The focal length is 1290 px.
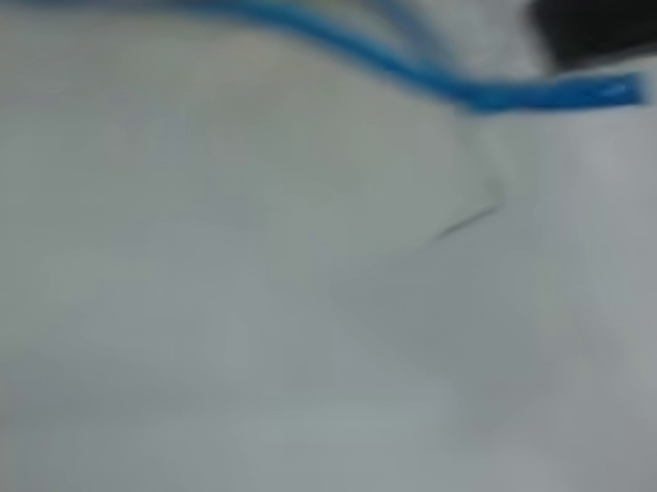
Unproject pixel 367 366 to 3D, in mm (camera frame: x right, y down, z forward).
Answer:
(12, 39, 419)

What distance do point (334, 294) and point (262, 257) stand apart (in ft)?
0.090

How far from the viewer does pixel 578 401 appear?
0.453m

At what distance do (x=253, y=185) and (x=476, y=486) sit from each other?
4.77 inches

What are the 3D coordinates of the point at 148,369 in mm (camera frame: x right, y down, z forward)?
(-53, 36, 383)

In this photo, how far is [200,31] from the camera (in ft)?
1.454

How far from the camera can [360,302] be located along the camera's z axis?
0.428 meters

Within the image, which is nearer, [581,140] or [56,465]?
[56,465]

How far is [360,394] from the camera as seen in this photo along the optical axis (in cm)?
41.4

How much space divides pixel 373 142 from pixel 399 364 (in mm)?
83

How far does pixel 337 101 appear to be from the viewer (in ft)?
1.502

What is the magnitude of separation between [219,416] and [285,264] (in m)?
0.058

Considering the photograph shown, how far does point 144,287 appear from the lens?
15.43 inches

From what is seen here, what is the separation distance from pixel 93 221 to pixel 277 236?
64mm

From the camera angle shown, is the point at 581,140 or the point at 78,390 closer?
the point at 78,390

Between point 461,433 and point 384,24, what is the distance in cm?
16.0

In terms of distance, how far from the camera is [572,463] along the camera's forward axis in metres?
0.441

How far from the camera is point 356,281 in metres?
0.431

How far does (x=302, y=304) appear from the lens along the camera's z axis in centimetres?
41.7

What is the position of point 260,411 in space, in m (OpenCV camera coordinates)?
(-0.021, 0.050, 0.395)
